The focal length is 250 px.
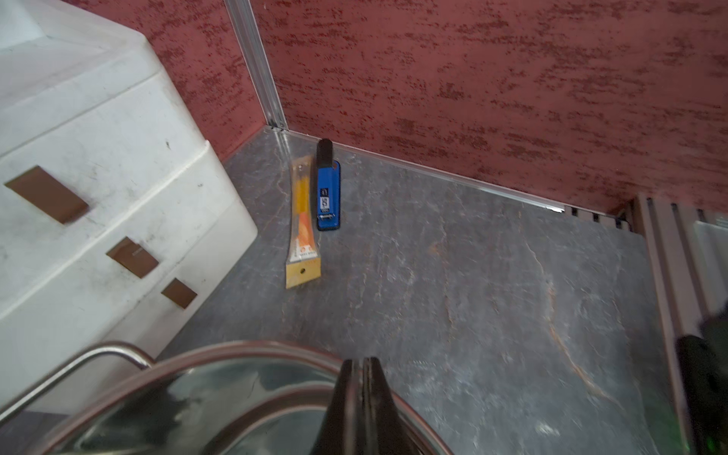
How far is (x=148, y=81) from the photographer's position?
0.736 ft

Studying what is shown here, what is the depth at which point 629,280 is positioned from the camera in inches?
12.93

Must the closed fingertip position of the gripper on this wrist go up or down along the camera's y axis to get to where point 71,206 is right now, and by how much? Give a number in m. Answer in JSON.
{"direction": "up", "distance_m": 0.065}

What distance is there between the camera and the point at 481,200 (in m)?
0.42

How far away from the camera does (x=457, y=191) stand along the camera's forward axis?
0.44 metres

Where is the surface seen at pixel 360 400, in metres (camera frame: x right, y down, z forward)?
(0.000, 0.050, 0.077)

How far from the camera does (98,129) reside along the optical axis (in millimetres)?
202

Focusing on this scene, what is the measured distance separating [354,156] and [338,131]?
0.13 meters

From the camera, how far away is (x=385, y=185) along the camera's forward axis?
45.7 centimetres

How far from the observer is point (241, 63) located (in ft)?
1.75

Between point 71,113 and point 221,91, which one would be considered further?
point 221,91

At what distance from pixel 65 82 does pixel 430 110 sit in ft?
1.48

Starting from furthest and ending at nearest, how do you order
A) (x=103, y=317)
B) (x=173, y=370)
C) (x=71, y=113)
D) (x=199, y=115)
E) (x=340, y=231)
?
1. (x=199, y=115)
2. (x=340, y=231)
3. (x=103, y=317)
4. (x=71, y=113)
5. (x=173, y=370)

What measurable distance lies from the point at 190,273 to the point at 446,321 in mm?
318

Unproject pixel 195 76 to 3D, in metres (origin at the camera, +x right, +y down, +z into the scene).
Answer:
(-0.299, -0.253, 0.462)

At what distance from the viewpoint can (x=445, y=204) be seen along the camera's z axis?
42.3cm

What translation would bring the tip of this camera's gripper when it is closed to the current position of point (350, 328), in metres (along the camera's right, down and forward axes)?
(-0.013, 0.068, 0.219)

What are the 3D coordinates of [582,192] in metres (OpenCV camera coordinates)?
(0.384, -0.055, 0.443)

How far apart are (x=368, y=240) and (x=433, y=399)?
0.20 meters

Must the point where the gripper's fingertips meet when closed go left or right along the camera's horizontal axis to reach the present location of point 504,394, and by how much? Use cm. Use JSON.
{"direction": "right", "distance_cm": 14.8}

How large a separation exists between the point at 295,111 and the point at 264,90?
7.5 centimetres

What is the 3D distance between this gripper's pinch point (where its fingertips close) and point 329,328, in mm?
235

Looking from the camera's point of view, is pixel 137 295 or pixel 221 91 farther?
pixel 221 91

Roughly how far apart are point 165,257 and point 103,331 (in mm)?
79

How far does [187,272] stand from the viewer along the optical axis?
1.015 feet

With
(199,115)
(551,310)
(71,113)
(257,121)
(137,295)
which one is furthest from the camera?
(257,121)

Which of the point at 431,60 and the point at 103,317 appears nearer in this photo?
the point at 103,317
